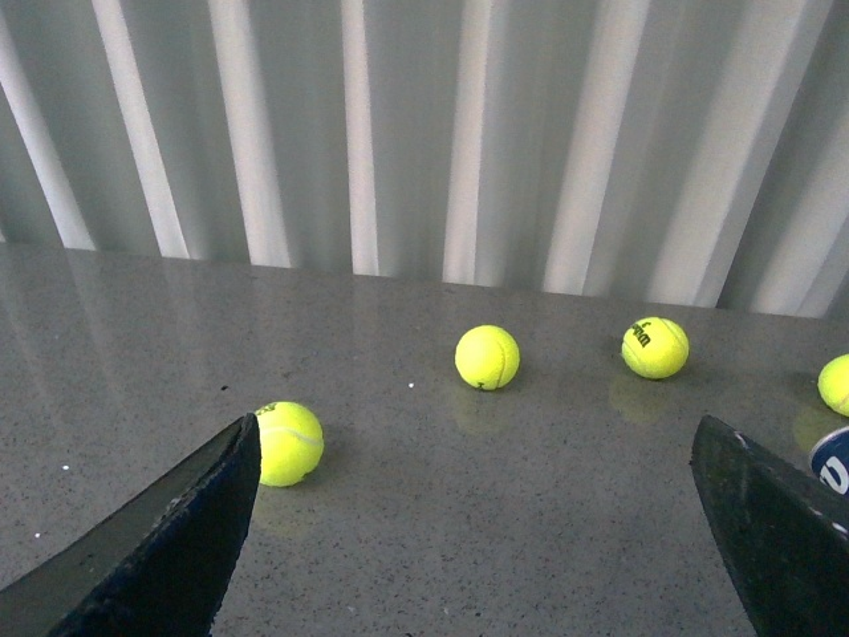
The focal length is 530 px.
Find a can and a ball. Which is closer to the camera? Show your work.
Can: pixel (829, 454), depth ≈ 39.1 cm
Ball: pixel (487, 351), depth ≈ 52.8 cm
Depths: 39.1 < 52.8
Answer: can
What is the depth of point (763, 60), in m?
0.576
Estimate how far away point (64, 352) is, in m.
0.576
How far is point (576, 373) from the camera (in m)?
0.596
